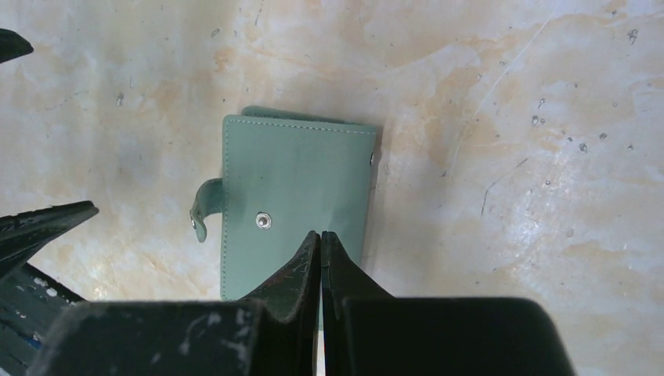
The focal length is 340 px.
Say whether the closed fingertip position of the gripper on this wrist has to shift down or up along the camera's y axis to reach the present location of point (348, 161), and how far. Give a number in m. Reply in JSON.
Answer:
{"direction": "up", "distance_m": 0.034}

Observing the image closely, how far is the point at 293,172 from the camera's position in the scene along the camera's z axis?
0.165m

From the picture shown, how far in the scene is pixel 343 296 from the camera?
7.9cm

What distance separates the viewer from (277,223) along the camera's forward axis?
6.81 inches

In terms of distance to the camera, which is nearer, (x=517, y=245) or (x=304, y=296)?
(x=304, y=296)

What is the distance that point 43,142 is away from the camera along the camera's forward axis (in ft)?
0.835

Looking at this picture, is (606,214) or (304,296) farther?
(606,214)

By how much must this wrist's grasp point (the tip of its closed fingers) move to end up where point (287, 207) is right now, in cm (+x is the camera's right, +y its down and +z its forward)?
(-1.8, -1.2, 2.0)

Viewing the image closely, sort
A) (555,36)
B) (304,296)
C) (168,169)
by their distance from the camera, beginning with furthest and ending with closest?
(168,169) → (555,36) → (304,296)

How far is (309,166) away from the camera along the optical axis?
6.35 inches

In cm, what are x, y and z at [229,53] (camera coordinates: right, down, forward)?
(-5.6, -7.5, 18.5)

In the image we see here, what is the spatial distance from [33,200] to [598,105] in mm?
376

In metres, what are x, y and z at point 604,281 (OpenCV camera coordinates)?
(0.114, 0.038, 0.141)

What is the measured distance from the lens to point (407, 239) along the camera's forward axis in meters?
0.167

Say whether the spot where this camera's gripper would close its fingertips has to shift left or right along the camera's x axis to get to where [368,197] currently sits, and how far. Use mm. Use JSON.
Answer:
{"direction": "right", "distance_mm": 22}

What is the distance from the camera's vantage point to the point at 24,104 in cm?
25.4

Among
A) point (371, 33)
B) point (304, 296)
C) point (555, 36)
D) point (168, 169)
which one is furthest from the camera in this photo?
point (168, 169)

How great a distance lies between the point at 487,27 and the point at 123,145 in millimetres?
225

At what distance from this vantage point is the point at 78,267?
10.44 inches

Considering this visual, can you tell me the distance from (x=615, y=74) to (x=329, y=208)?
12.7 cm

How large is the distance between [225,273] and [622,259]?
19.1 cm

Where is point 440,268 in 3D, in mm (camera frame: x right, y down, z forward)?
(52, 38, 164)

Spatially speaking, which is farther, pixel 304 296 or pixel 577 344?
pixel 577 344

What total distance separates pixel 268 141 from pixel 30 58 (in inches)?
8.44

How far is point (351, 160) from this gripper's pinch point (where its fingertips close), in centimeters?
3.7

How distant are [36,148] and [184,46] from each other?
0.164 meters

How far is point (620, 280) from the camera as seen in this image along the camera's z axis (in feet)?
0.454
